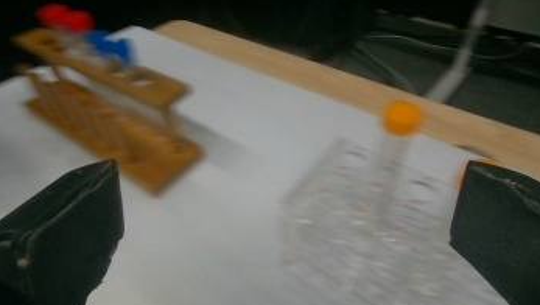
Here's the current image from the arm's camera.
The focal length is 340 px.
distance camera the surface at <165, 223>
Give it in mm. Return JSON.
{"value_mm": 284}

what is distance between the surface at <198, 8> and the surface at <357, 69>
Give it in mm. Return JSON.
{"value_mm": 817}

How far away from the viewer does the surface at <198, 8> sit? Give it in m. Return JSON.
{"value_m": 1.60}

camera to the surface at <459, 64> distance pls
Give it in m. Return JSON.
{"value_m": 1.52}

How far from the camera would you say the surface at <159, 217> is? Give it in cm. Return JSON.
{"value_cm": 29}

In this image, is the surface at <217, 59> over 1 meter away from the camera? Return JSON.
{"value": false}

